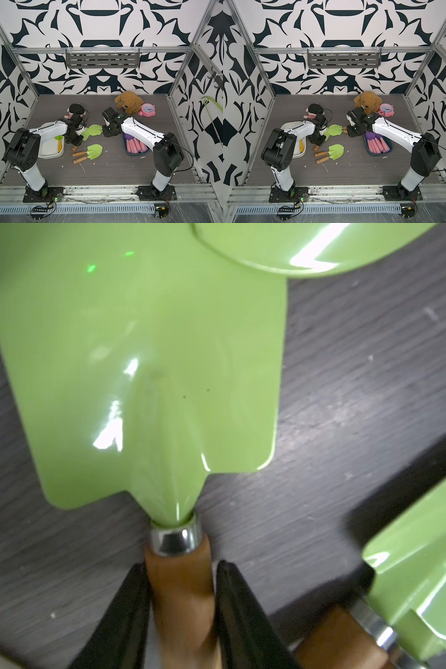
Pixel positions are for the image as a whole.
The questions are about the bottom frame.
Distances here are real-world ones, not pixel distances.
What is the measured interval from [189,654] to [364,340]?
0.103m

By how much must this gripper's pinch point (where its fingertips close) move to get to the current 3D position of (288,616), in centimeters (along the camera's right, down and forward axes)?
(4.5, 2.4, 2.6)

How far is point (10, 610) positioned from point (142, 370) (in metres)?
0.109

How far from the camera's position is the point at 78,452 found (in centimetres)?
6.6

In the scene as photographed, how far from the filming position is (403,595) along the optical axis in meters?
0.113

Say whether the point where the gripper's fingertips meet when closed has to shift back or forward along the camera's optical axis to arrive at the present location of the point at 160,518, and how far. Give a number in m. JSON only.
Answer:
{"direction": "back", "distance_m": 0.023}

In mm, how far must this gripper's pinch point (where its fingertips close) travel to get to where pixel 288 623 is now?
60

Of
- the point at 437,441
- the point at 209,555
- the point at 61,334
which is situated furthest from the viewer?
the point at 437,441

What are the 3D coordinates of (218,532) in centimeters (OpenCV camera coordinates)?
(-0.3, 3.0, 9.6)

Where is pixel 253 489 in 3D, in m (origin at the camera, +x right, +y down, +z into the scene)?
(0.010, 0.014, 0.092)

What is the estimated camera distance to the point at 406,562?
0.111 meters

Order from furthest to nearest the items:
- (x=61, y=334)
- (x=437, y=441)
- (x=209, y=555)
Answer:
1. (x=437, y=441)
2. (x=209, y=555)
3. (x=61, y=334)

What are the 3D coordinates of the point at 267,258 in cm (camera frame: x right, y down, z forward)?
(1.0, -4.1, 5.9)

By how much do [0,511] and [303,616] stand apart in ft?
0.431

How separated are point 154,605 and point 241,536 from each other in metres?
0.038

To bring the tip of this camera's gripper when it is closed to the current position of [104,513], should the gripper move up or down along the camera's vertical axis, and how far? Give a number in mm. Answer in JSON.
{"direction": "up", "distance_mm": 25}

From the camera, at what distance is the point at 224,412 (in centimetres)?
7.2

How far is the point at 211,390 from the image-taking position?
69mm

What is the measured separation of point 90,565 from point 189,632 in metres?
0.044

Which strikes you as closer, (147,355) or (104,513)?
(147,355)

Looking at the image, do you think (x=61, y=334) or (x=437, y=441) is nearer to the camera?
(x=61, y=334)

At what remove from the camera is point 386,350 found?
83 mm

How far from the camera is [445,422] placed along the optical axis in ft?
0.319

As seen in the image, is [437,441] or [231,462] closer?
[231,462]

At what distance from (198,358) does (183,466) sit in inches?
1.09

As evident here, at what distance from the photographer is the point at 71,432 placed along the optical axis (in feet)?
0.208

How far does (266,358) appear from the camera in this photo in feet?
0.231
